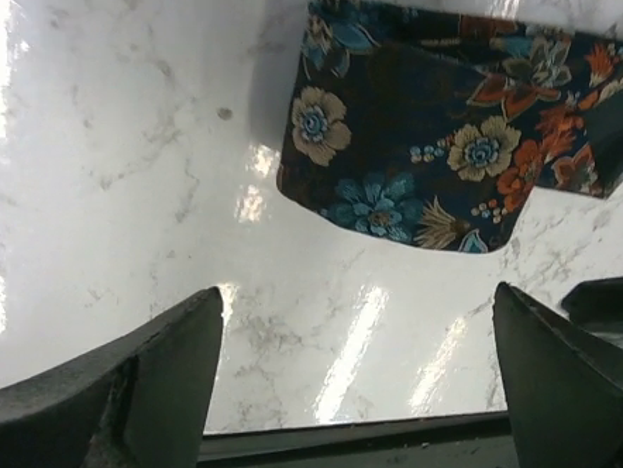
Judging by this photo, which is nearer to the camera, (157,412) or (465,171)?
(157,412)

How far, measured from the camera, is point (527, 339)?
0.368 ft

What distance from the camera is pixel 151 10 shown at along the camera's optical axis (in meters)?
0.181

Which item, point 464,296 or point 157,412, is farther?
point 464,296

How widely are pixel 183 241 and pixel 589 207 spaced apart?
0.721 ft

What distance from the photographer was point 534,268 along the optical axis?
1.033ft

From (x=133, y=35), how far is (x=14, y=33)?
0.034 m

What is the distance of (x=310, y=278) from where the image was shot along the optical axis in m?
0.268

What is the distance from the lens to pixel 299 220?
24.6cm

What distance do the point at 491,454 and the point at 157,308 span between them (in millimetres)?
310

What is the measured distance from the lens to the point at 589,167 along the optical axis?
26.3 centimetres

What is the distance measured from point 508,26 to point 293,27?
8.8 centimetres

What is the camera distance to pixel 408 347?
1.056ft

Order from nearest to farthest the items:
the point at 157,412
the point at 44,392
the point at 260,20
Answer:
the point at 44,392, the point at 157,412, the point at 260,20

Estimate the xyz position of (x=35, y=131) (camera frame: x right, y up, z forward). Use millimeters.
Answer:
(-92, 34, 193)

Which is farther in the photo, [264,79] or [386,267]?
[386,267]

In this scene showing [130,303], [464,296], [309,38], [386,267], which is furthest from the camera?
[464,296]

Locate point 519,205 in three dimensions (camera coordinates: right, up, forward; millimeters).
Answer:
(75, 10, 193)

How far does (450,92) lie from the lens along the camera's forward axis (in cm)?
16.1

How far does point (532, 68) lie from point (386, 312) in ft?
0.475

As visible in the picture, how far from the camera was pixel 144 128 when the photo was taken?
203 mm

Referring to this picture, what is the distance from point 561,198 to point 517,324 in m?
0.193

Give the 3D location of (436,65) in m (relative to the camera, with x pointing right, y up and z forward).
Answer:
(0.036, 0.049, 0.158)
